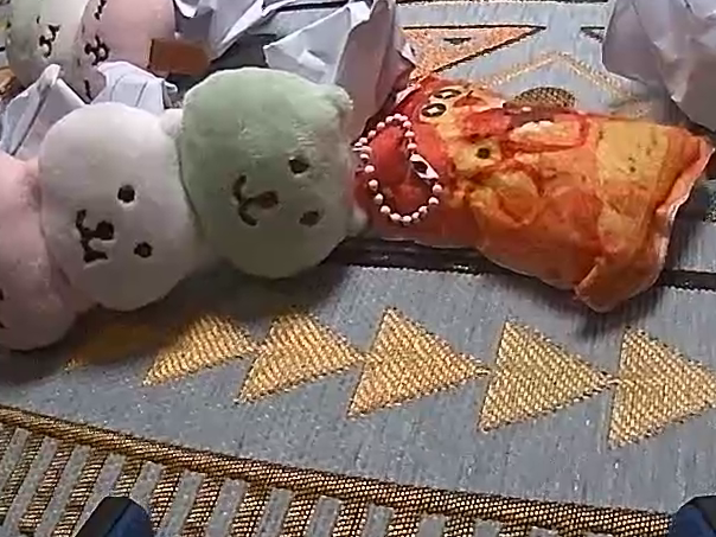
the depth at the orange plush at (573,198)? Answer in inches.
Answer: Depth: 6 inches.
